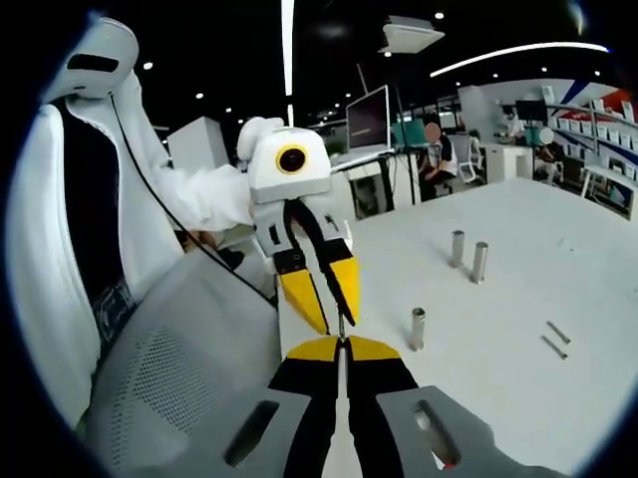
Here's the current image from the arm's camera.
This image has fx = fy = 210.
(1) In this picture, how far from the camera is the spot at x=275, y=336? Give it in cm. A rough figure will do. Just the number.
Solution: 30
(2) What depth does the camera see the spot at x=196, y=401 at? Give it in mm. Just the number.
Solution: 127
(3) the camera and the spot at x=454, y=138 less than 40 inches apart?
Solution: nope
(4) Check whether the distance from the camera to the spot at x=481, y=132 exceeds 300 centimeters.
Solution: yep
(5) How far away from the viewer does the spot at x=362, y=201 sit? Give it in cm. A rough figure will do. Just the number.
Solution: 264
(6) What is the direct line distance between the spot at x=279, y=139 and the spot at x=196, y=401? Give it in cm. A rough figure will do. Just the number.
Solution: 25
